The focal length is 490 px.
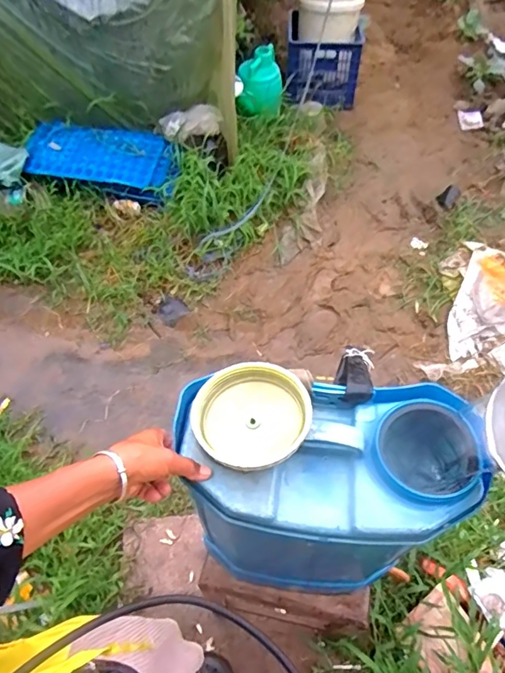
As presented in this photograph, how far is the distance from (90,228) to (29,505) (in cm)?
200.4

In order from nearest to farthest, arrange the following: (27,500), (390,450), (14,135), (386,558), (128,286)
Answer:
(27,500) → (390,450) → (386,558) → (128,286) → (14,135)

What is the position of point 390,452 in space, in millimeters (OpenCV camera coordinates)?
(187, 159, 640)

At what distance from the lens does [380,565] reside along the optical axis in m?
0.837

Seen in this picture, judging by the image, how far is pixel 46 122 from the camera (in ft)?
7.707

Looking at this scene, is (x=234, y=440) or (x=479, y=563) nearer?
(x=234, y=440)

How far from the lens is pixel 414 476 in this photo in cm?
62.3

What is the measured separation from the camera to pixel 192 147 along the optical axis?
7.450 feet

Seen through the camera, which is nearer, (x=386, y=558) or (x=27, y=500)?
(x=27, y=500)

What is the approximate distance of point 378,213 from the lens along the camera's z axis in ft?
7.977

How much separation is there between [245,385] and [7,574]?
32.2cm

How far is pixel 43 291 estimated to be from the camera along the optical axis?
209.9cm

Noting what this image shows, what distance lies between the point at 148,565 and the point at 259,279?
50.58 inches

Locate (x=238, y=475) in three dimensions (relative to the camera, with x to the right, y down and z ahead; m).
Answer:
(-0.016, 0.170, 0.567)

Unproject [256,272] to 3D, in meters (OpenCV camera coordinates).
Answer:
(0.019, -0.262, 2.225)

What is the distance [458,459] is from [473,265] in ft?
5.750

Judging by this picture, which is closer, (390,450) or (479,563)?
(390,450)

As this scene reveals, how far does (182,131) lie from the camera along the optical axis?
231.5 centimetres

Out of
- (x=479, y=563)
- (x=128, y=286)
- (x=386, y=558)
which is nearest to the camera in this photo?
(x=386, y=558)

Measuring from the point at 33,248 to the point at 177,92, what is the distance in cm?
91.9

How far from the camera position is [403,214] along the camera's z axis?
8.083 feet

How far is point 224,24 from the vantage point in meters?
2.098

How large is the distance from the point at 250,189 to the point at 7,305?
3.776ft
